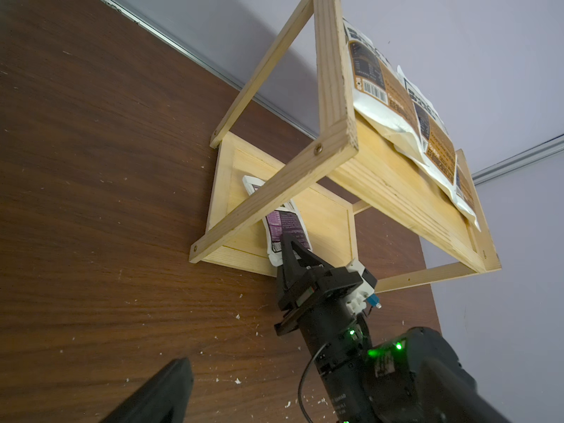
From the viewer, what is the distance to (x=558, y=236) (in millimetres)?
525

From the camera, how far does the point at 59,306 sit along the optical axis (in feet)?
0.677

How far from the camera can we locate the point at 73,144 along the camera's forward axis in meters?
0.257

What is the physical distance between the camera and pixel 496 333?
1.842 feet

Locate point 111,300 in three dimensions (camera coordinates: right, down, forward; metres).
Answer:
(-0.157, 0.078, 0.227)

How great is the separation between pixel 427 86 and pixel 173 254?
51.7cm

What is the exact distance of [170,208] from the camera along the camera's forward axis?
0.289 m

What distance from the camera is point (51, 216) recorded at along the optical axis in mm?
225

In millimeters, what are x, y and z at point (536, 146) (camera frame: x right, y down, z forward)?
(666, -159, 580)

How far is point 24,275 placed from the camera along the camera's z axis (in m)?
0.202

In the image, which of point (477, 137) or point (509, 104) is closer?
point (509, 104)

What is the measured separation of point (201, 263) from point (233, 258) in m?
0.039

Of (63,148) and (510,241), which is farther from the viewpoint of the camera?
(510,241)

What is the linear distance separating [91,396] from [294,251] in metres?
0.215

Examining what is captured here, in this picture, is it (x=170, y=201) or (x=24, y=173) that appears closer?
(x=24, y=173)

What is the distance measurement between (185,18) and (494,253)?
53.1 centimetres

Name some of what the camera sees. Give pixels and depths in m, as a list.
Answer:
- shelf (333, 92): 0.141 m

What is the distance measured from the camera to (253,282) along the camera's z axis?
0.320 meters
